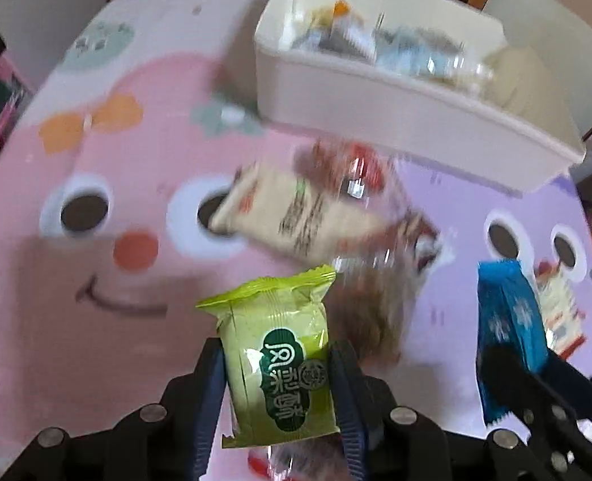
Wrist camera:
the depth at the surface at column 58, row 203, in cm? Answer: 23.1 centimeters
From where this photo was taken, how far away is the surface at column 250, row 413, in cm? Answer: 10.8 centimeters
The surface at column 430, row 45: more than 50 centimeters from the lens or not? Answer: Nope
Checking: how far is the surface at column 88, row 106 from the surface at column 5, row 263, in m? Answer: 0.171 meters
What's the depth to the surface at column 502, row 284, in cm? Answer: 13.3 centimeters
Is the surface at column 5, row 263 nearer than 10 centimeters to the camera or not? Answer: Nope
